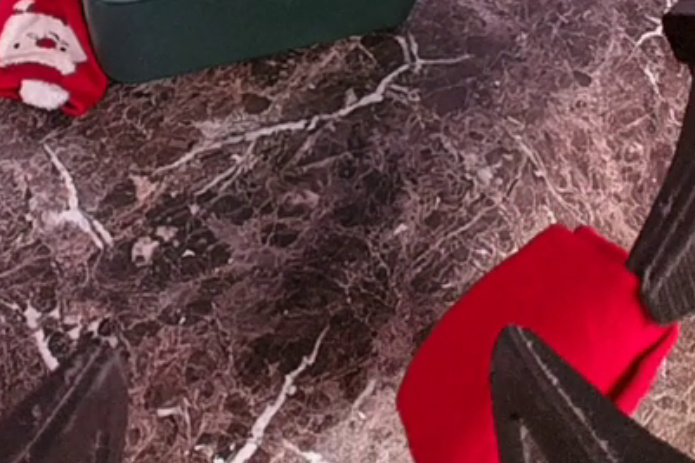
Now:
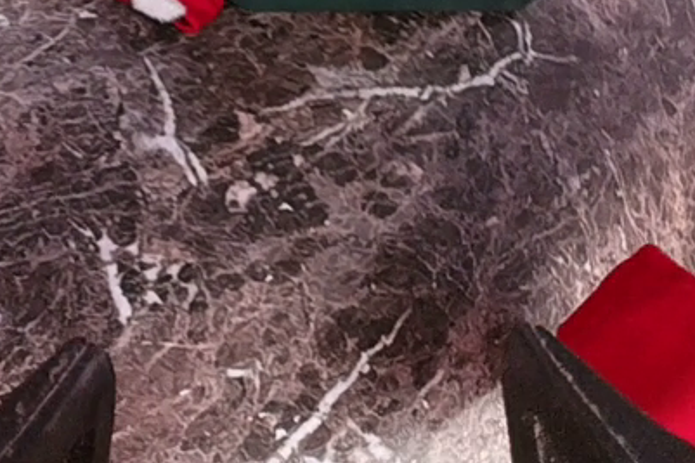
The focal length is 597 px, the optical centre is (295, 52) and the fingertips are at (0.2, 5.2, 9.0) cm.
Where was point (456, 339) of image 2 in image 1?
[382, 347]
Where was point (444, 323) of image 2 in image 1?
[366, 334]
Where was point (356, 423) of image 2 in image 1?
[292, 444]
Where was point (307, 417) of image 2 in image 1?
[242, 443]
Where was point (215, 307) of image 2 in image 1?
[137, 354]
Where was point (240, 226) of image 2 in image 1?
[148, 277]
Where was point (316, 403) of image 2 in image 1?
[248, 429]
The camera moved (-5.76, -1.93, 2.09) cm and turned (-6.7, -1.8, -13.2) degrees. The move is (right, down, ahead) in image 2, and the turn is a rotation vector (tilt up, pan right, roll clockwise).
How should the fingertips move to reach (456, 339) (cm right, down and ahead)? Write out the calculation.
In image 1: (382, 347)
Lens distortion: too large to triangulate
Depth ~ 26.1 cm
Right of the camera ~ 7.8 cm
Down from the camera ~ 14.0 cm
From the fingertips = (right, down, depth) - fingertips = (7.8, 14.0, 26.1) - (0.2, 5.2, 9.0) = (7.6, 8.8, 17.1) cm
Between the fingers? no
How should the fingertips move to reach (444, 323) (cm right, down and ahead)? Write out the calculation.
In image 1: (366, 334)
Lens distortion: too large to triangulate
Depth ~ 26.4 cm
Right of the camera ~ 7.3 cm
Down from the camera ~ 13.2 cm
From the fingertips = (right, down, depth) - fingertips = (7.3, 13.2, 26.4) - (0.2, 5.2, 9.0) = (7.1, 8.0, 17.4) cm
Between the fingers? no
